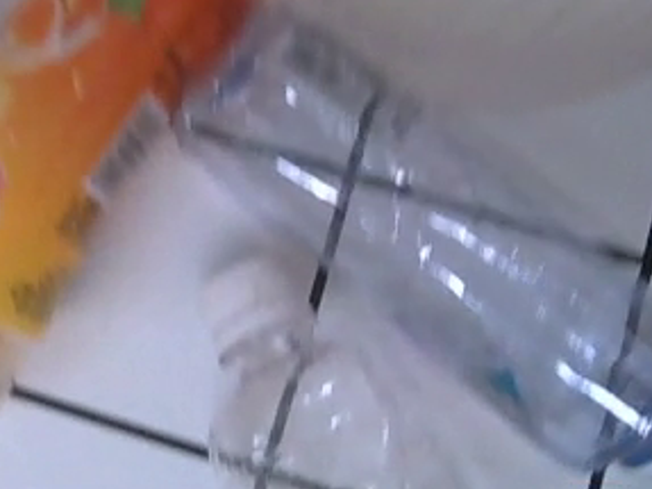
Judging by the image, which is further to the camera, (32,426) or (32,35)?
(32,426)

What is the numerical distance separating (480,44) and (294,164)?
8.2cm

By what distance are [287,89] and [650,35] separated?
0.359ft

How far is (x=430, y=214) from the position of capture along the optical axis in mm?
303

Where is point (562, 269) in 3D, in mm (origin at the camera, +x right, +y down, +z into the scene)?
(74, 8, 306)

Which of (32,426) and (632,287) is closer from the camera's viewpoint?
(32,426)

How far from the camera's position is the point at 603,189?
313 mm

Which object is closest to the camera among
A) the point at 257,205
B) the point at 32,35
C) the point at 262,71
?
the point at 32,35

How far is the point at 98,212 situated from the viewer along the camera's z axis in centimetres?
25.4

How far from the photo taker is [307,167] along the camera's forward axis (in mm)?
300

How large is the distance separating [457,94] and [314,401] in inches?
4.18

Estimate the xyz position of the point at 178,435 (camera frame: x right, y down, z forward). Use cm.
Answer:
(-4.7, 6.1, 28.5)

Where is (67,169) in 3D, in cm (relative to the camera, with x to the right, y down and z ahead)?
(-7.1, -2.0, 23.7)

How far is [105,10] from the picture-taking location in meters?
0.237

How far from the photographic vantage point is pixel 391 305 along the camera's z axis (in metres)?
0.299

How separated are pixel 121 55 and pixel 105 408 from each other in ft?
0.374

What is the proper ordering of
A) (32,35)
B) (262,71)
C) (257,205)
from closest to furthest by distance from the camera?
(32,35) → (262,71) → (257,205)

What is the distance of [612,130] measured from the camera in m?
0.316

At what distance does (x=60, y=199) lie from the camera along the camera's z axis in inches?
9.36

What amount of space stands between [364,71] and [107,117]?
0.080m

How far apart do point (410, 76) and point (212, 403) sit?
0.119 m

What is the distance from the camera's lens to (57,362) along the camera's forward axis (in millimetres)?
282
